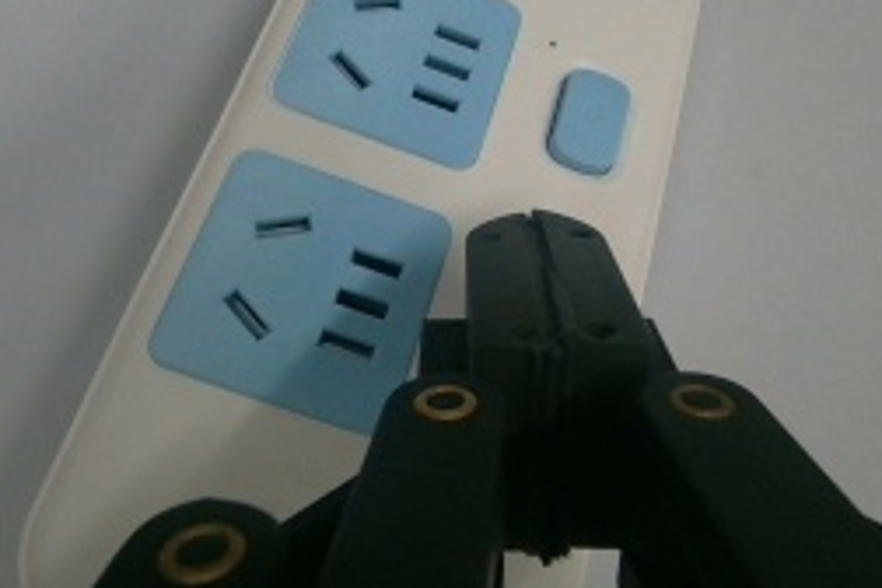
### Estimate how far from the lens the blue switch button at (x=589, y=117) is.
About 0.126 m.

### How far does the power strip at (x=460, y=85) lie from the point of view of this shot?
About 0.125 m.

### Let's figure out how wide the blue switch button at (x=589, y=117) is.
About 0.012 m.

